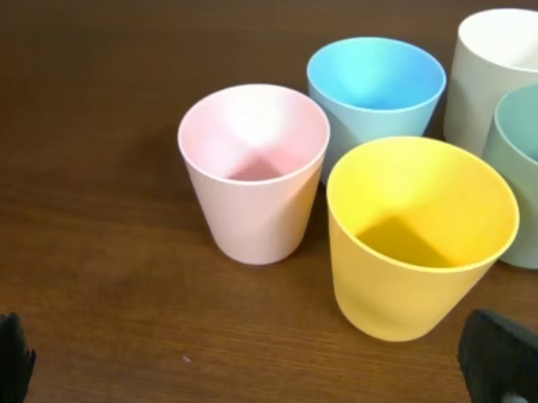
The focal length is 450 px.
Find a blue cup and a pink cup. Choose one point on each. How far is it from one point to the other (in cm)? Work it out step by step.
Blue cup: pixel (377, 77), depth ≈ 29.3 cm
Pink cup: pixel (252, 137), depth ≈ 26.9 cm
Offset across the image ≈ 9.0 cm
Depth offset = 29.3 - 26.9 = 2.4 cm
Distance = √(offset across the image² + depth offset²) = √(9.0² + 2.4²) = 9.3 cm
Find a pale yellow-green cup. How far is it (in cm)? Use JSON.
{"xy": [423, 204], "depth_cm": 23.2}
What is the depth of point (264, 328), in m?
0.241
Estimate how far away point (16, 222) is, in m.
0.304
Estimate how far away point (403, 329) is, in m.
0.215
